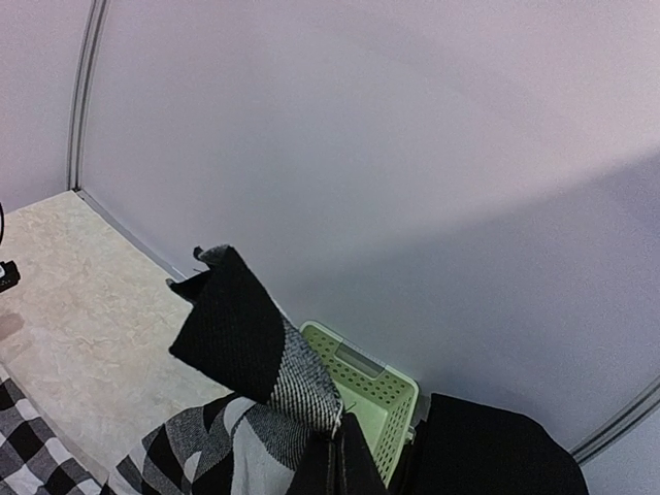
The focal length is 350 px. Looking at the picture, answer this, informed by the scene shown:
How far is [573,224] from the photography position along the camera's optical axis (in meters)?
0.352

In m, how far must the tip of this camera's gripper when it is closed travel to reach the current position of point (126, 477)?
0.248

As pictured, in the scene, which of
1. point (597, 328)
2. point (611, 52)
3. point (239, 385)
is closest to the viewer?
point (239, 385)

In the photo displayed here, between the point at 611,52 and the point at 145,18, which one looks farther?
the point at 145,18

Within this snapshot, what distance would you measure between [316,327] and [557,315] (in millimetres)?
356

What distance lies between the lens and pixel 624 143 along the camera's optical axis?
0.295 meters

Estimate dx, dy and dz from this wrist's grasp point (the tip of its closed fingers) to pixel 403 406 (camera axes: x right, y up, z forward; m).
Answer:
(0.111, -0.198, 0.409)

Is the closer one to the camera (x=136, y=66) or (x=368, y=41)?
(x=368, y=41)

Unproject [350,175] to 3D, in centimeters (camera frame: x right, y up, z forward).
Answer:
(2.3, 8.9, 44.2)

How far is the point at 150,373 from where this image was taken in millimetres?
434

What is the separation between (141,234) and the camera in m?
0.644

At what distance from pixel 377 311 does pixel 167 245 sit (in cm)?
41.0

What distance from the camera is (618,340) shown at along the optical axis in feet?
1.210

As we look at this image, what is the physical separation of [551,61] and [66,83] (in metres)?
0.845

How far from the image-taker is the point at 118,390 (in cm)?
39.0

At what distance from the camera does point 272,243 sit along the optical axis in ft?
1.724

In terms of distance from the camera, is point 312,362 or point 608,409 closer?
point 312,362

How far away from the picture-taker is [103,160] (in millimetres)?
623

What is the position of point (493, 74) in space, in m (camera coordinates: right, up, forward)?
(0.180, 0.191, 0.332)

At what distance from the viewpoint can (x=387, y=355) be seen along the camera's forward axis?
52.1 centimetres

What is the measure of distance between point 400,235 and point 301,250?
0.486 ft

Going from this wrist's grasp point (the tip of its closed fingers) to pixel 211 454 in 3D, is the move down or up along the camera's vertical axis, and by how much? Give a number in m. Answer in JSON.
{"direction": "down", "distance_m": 0.044}

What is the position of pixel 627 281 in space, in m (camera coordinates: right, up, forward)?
(0.382, -0.045, 0.342)

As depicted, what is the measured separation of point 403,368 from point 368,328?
0.089 metres

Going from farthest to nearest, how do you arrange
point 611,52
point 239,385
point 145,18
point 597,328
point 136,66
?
1. point 136,66
2. point 145,18
3. point 597,328
4. point 611,52
5. point 239,385

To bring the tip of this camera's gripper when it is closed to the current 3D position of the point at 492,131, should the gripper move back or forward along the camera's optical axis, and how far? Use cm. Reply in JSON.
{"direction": "forward", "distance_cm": 26.3}

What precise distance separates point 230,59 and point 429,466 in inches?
22.42
